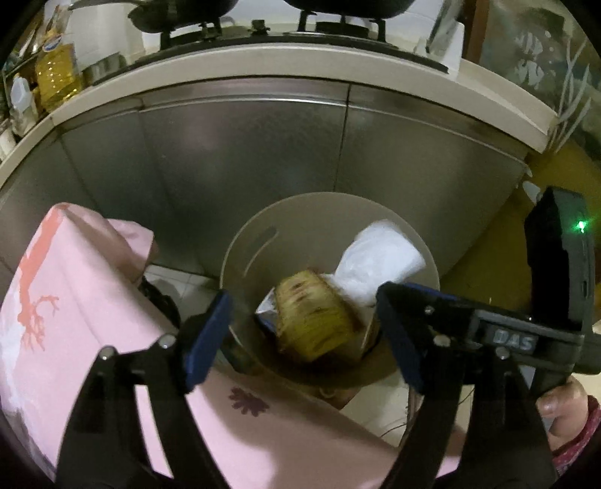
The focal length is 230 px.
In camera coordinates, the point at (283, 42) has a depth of 24.6 centimeters.
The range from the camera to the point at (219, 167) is 40.0 centimeters.
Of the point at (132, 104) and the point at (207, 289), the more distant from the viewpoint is the point at (207, 289).
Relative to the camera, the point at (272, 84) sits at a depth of 27.4 centimeters.
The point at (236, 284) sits 23.6 centimeters from the camera.
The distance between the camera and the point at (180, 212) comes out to 51.5 centimeters.
